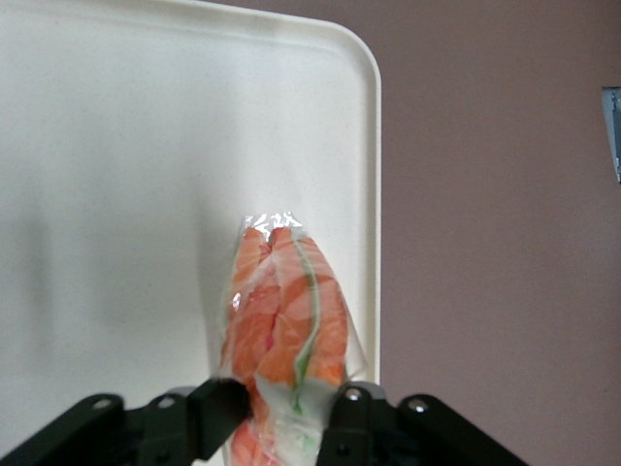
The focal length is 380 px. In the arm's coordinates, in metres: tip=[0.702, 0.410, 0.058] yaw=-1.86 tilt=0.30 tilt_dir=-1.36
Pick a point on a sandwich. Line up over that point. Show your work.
Sandwich: pixel (287, 320)
Going straight down, the gripper lands at: (291, 361)
Offset right in the picture: about -0.004 m
Offset up in the picture: about 0.022 m
Picture right, in the arm's axes = (cos(yaw), sin(yaw)) = (cos(-1.86), sin(-1.86)) = (-0.285, -0.958)
Picture up, in the arm's axes = (-sin(yaw), cos(yaw)) = (0.958, -0.285)
Move = offset right * picture right + offset up * picture up = -0.004 * (-0.285, -0.958) + 0.022 * (0.958, -0.285) = (0.022, -0.002) m
Goal = tip + move = (0.702, 0.410) + (0.022, -0.002) = (0.724, 0.408) m
Length of the move = sqrt(0.022^2 + (-0.002)^2) = 0.022 m
Lined up before the move (within 0.02 m)? 0.022 >= 0.02, so no
